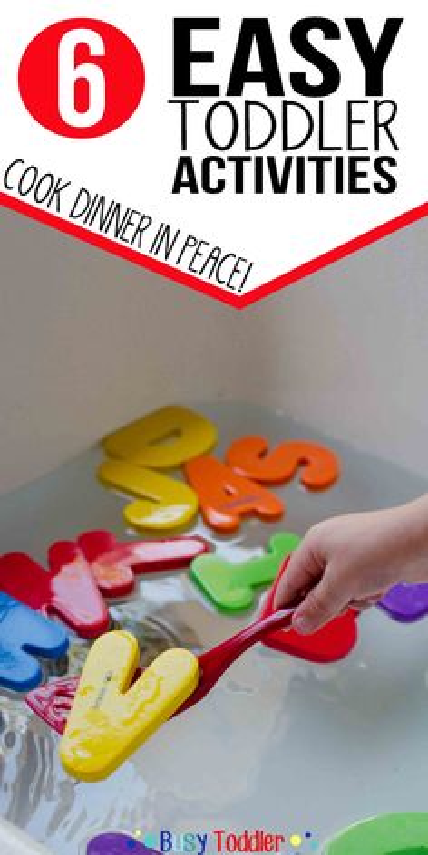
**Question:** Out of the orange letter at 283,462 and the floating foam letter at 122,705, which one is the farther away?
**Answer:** The orange letter is further.

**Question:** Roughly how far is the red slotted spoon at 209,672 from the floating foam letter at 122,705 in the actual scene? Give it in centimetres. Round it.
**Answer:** The distance is about 6 centimetres.

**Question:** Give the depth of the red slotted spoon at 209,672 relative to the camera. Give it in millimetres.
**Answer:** It's roughly 1111 millimetres from the lens.

